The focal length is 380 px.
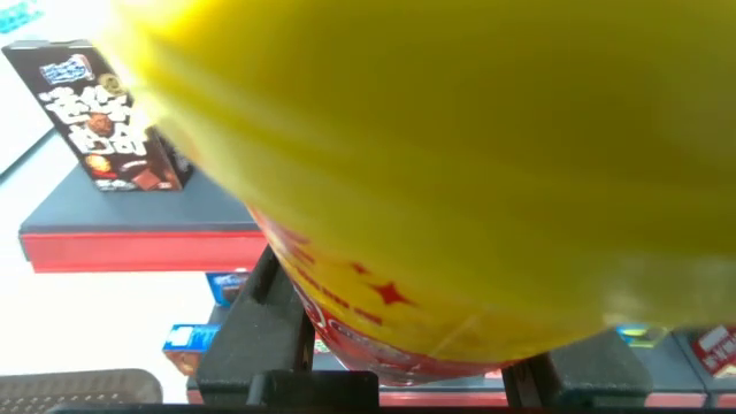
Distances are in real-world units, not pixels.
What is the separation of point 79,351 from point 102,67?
1.093m

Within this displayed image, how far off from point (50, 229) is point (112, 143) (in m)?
0.104

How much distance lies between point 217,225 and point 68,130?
148 mm

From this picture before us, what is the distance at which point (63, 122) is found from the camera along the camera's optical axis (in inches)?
12.53

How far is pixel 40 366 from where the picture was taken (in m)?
0.998

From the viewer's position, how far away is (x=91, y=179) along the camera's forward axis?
1.208 ft

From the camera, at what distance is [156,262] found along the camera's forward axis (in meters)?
0.362

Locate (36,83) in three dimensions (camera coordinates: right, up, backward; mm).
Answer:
(-258, 99, -291)

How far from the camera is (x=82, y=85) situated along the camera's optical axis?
29.5 centimetres

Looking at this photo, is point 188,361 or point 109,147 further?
point 188,361

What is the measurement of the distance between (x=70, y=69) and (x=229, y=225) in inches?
6.64

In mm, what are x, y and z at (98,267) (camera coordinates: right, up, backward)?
(-265, -55, -367)

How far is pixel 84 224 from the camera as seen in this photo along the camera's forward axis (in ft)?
1.156

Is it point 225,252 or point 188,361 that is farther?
point 188,361

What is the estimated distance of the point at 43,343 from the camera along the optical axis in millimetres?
1048

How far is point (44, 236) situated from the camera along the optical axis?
35.1 cm

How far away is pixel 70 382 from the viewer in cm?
29.5

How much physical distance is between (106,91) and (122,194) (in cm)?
12.0

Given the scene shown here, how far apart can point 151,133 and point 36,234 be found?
0.484 feet

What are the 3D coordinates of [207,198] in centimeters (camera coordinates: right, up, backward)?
(-16.1, 1.3, -37.6)
